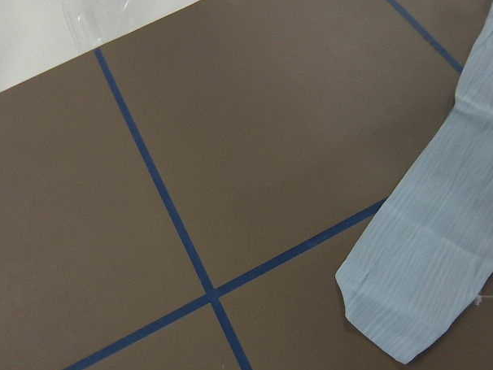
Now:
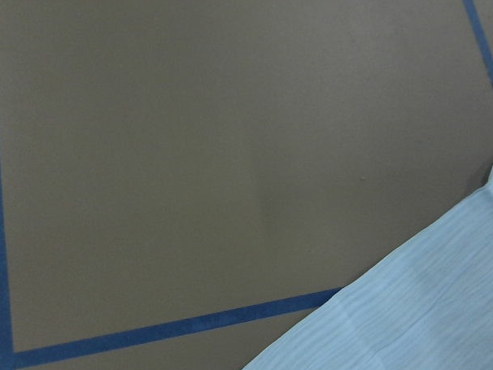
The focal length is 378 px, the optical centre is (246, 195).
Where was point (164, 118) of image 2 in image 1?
[246, 141]
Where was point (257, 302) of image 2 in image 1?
[340, 220]
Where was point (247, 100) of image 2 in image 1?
[289, 114]
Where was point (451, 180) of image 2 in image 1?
[432, 113]
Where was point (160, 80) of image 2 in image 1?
[236, 123]
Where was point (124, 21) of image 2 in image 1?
[204, 100]
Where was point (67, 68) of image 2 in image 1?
[184, 135]
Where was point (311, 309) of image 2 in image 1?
[373, 214]
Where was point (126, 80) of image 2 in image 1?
[218, 129]
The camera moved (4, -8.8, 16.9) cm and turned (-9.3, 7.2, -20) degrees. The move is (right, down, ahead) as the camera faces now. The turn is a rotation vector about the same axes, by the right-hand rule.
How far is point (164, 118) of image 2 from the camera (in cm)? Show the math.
Match in image 1: (246, 141)
Lens distortion: small
Without the rotation = (246, 141) rotated by (9.3, -7.2, 20) degrees = (229, 72)
Disparity in x = 229 - 164 = 65 px
Pixels from centre = 229 - 246 = -17 px
Depth = (focal length * move right - pixels from centre * move ahead) / disparity = (378 * 4 - (-17) * 16.9) / 65 = (1512 - (-287.3)) / 65 = 1799.3 / 65 = 27.7 cm
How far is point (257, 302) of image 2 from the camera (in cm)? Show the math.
Match in image 1: (340, 220)
Lens distortion: small
Without the rotation = (340, 220) rotated by (9.3, -7.2, 20) degrees = (288, 182)
Disparity in y = 182 - 302 = -120 px
Pixels from centre = 182 - 195 = -13 px
Depth = (focal length * move down - pixels from centre * move ahead) / disparity = (378 * (-8.8) - (-13) * 16.9) / (-120) = (-3326.4 - (-219.7)) / (-120) = -3106.7 / (-120) = 25.9 cm
